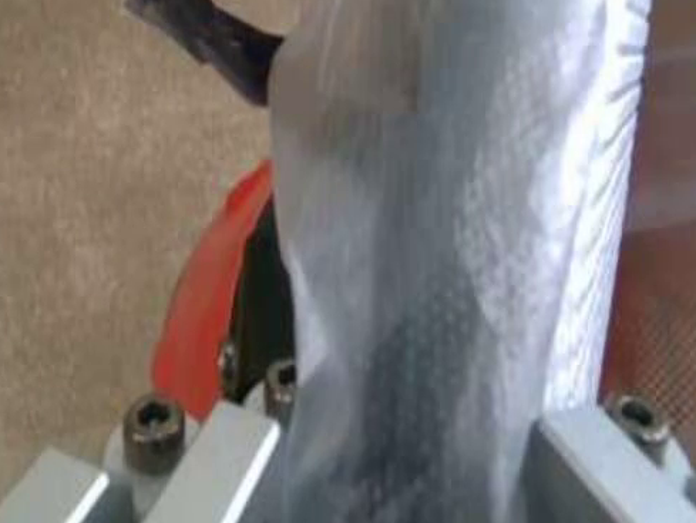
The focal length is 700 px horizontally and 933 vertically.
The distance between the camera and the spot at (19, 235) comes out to 0.578 meters.
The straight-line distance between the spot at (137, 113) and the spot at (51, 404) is 0.267 meters.
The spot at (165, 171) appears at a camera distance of 0.678 meters.
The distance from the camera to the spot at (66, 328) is 0.555 meters.
